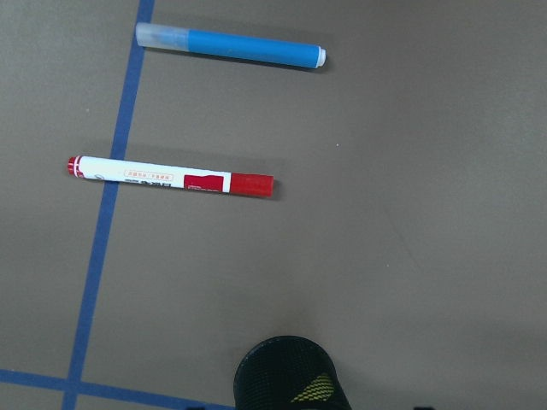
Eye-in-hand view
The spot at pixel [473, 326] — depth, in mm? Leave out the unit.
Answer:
324
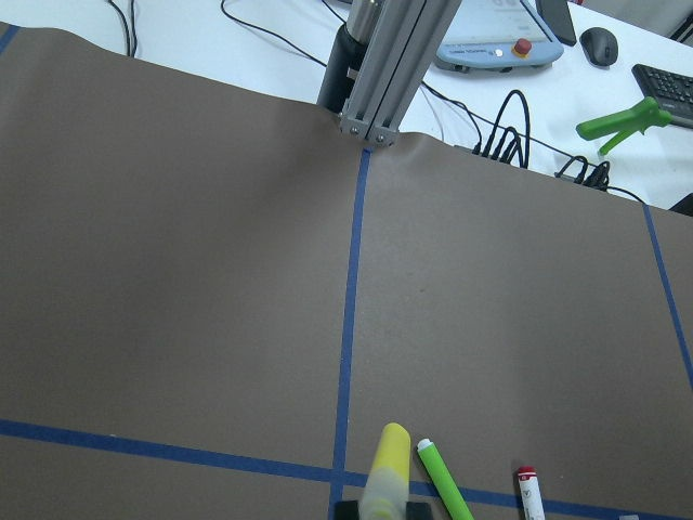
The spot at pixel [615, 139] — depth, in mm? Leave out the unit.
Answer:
872
